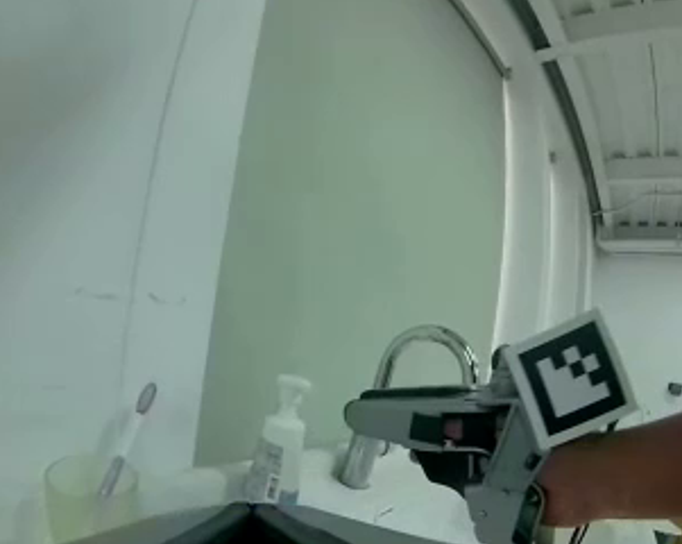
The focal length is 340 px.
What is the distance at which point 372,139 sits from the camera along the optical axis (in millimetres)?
851

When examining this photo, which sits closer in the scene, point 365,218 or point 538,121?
point 365,218

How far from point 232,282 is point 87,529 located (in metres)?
0.41

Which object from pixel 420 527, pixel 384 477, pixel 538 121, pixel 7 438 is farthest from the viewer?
pixel 538 121

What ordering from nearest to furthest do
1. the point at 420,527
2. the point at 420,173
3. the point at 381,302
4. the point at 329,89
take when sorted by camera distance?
the point at 420,527
the point at 329,89
the point at 381,302
the point at 420,173

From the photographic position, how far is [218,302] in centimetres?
51.2

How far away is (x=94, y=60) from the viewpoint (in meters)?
0.27

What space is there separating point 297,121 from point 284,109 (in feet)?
0.12

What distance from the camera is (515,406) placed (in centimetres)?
20.5

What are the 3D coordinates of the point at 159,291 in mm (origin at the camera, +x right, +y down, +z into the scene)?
(-179, 15, 309)

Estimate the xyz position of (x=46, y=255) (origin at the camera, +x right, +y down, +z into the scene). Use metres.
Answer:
(-0.251, -0.026, 0.230)

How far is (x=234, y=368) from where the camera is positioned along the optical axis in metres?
0.53

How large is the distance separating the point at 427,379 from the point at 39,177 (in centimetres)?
105.4

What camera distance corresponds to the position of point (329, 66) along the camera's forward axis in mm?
750

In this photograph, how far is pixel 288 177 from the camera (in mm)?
638

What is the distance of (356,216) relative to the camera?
786 millimetres

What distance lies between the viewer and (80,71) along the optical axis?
0.26 m

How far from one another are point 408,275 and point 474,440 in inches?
29.37

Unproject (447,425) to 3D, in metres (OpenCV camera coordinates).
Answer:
(0.076, 0.101, 0.221)

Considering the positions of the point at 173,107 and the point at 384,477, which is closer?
the point at 173,107

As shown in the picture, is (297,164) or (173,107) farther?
(297,164)

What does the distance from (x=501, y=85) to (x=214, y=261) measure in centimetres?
210.7

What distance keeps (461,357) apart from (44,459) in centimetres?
48.6
